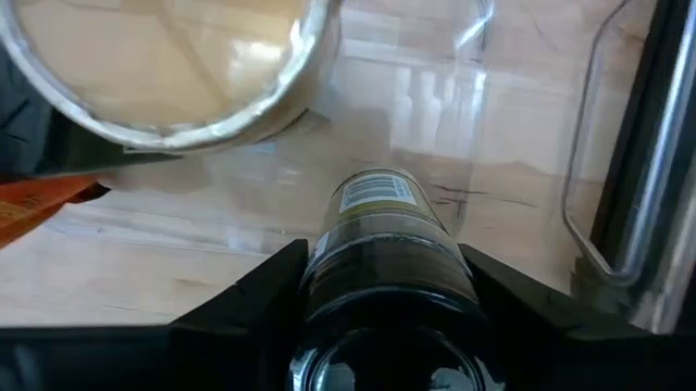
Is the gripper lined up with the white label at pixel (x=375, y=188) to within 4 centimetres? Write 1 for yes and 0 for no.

1

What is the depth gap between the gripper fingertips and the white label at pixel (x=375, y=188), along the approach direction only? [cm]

around 1.2 centimetres

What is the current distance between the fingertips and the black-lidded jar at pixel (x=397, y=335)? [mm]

around 48 millimetres

